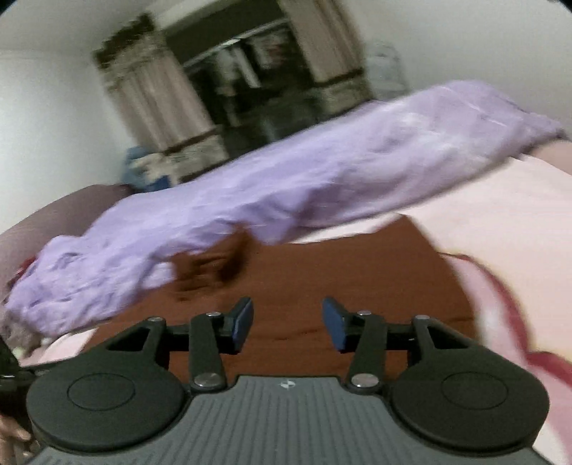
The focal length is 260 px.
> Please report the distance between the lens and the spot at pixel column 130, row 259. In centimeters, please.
67.8 centimeters.
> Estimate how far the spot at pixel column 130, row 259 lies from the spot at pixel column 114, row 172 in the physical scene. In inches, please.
85.4 inches.
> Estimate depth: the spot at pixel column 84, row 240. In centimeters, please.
102.0 centimeters.
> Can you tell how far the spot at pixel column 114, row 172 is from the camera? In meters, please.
2.231 meters.
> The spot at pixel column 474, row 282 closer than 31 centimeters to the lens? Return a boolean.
True
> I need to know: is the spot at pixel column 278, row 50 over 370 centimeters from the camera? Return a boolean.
False
